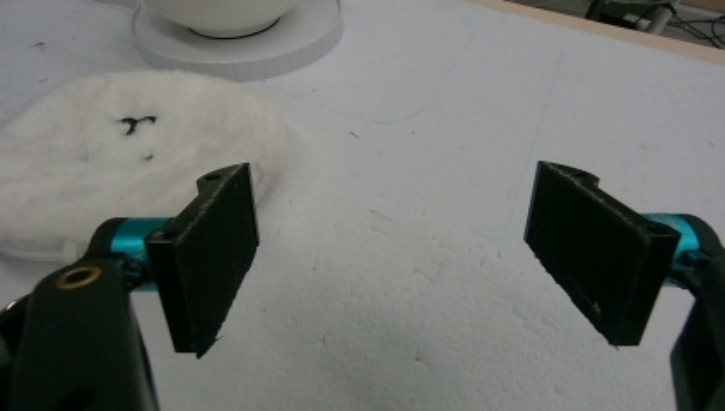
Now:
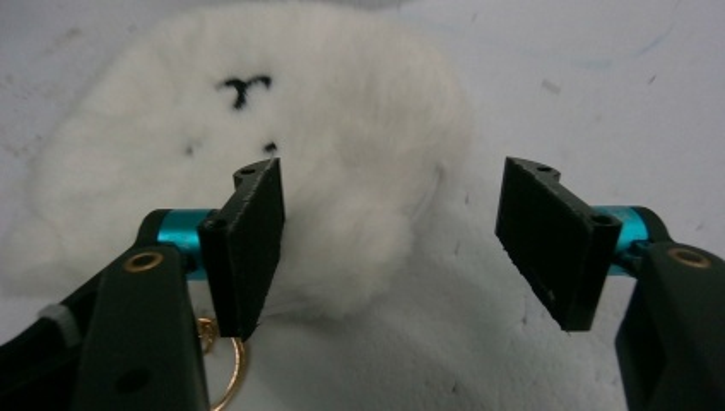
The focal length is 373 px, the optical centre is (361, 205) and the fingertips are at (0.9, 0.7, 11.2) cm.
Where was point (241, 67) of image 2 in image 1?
[135, 110]
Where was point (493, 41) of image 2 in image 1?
[323, 106]
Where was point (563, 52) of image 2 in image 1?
[365, 115]
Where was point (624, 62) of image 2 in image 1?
[401, 122]
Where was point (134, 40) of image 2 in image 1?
[51, 90]
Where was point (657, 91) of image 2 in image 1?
[417, 139]
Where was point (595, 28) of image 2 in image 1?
[387, 101]
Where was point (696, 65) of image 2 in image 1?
[440, 126]
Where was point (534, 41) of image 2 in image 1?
[348, 108]
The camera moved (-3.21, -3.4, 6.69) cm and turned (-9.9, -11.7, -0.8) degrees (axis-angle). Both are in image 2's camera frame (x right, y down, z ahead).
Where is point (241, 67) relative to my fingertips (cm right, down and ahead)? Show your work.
Same point in image 1: (135, 110)
Lens distortion: small, but there's too little parallax to triangulate reliably
Estimated depth: about 16.0 cm
Right of the camera = (x - centre x) * depth / focal length = (241 - 361) * 16.0 / 373 = -5.1 cm
Down from the camera = (y - centre y) * depth / focal length = (67 - 205) * 16.0 / 373 = -5.9 cm
Offset = (right, down, depth) - fingertips = (-5.1, -5.9, 16.0) - (0.9, 0.7, 11.2) = (-6.0, -6.6, 4.8) cm
Is that point where the fingertips would close? no
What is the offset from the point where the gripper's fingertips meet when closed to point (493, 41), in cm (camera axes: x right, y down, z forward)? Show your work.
Same point in image 1: (323, 106)
Lens distortion: small
With the camera's turn undone = (323, 106) rotated by (9.9, 11.7, 0.8) degrees = (402, 33)
Shift in x = 402 - 493 = -91 px
Pixels from centre = 402 - 361 = 41 px
Depth = (focal length * move right - pixels from centre * move ahead) / shift = (373 * (-3.21) - 41 * 6.69) / (-91) = (-1197.33 - 274.29) / (-91) = -1471.62 / (-91) = 16.2 cm
Right of the camera = (x - centre x) * depth / focal length = (493 - 361) * 16.2 / 373 = 5.7 cm
Down from the camera = (y - centre y) * depth / focal length = (41 - 205) * 16.2 / 373 = -7.1 cm
Offset = (right, down, depth) - fingertips = (5.7, -7.1, 16.2) - (0.9, 0.7, 11.2) = (4.8, -7.8, 5.0) cm
Is that point where the fingertips would close? no
